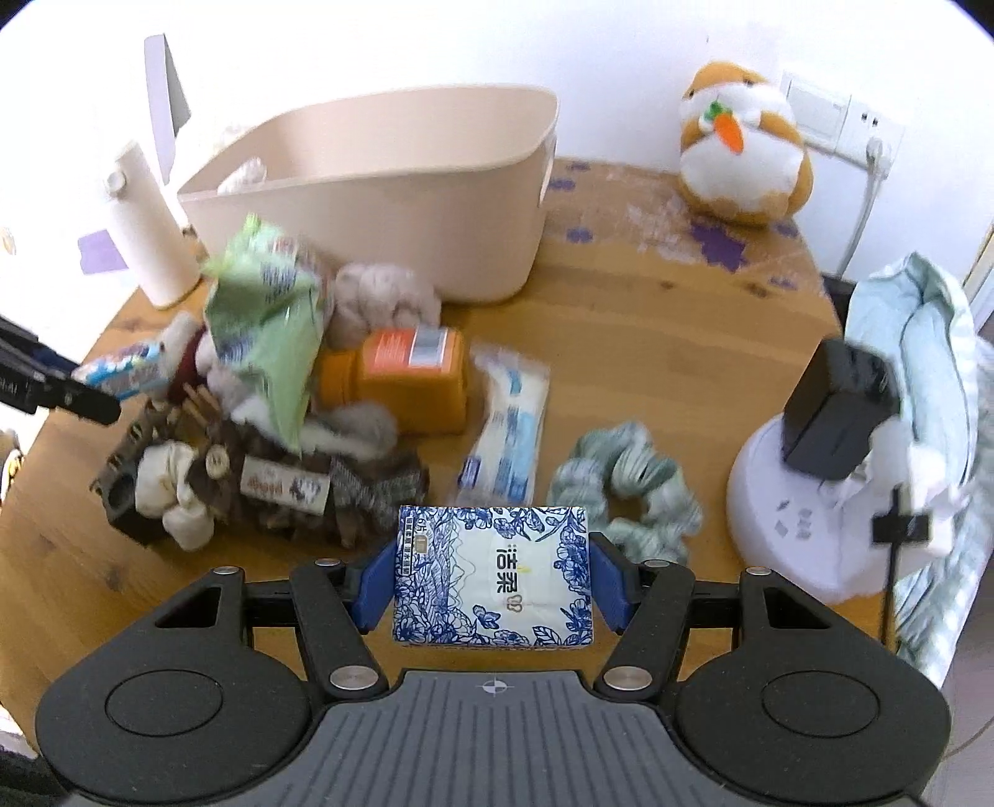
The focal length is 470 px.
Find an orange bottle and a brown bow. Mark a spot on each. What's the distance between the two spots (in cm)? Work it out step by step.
Orange bottle: at (404, 385), depth ≈ 23.3 cm
Brown bow: at (280, 491), depth ≈ 20.5 cm
Gap across the image ≈ 7.8 cm
Depth gap = 23.3 − 20.5 = 2.8 cm
Straight-line distance = √(gap across the image² + depth gap²) = √(7.8² + 2.8²) = 8.3 cm
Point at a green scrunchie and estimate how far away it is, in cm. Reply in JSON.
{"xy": [628, 491], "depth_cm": 21.5}
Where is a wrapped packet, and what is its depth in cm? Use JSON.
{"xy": [507, 429], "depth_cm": 24.4}
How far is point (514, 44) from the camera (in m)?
0.366
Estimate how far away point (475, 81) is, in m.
0.411
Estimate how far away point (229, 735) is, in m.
0.040
